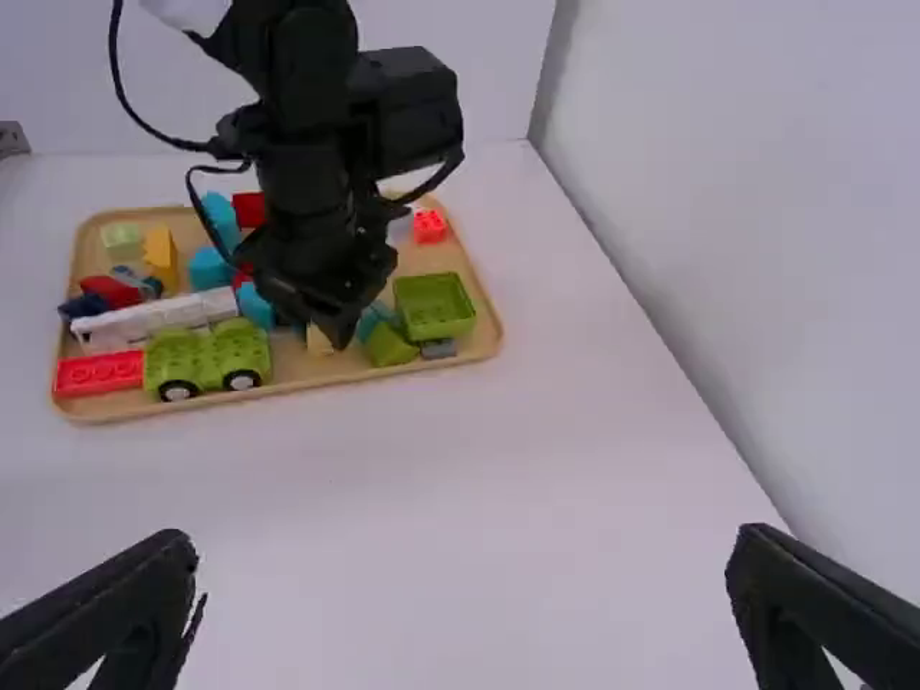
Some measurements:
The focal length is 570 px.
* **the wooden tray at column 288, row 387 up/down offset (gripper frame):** Down 6.2 inches
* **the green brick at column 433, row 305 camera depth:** 20.2 inches
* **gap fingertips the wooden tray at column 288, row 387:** 15.7 inches
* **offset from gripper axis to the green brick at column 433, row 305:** Left 1.1 inches, down 4.5 inches
